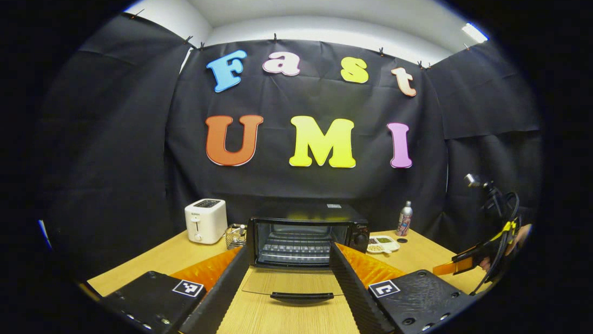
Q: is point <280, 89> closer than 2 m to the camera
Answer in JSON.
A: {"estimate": true}
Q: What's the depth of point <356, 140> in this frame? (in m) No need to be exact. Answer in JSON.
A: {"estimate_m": 0.84}
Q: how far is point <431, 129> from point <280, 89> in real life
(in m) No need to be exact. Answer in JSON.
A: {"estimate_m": 0.95}
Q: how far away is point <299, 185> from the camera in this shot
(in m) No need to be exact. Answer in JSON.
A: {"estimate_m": 0.79}
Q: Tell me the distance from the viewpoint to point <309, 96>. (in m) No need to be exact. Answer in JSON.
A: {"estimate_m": 0.87}
